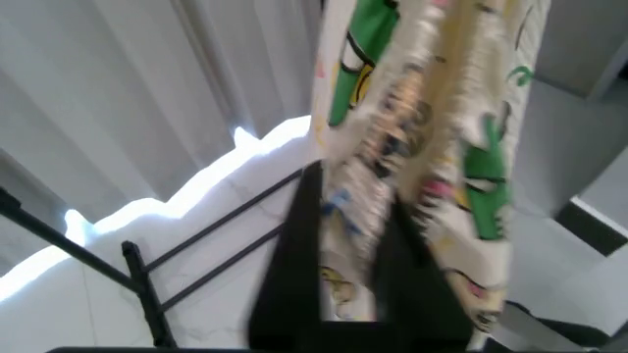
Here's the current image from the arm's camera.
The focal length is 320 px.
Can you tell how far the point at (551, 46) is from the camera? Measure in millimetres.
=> Looks like 1229 mm.
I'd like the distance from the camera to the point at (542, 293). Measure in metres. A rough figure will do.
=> The point at (542, 293) sits about 0.80 m away.
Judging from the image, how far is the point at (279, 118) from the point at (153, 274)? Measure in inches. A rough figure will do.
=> Somewhere around 26 in.
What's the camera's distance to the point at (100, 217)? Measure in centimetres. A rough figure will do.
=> It's about 104 cm away.
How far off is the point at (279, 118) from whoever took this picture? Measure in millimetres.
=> Roughly 1197 mm from the viewpoint.
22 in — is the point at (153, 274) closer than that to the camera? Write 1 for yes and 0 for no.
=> 0
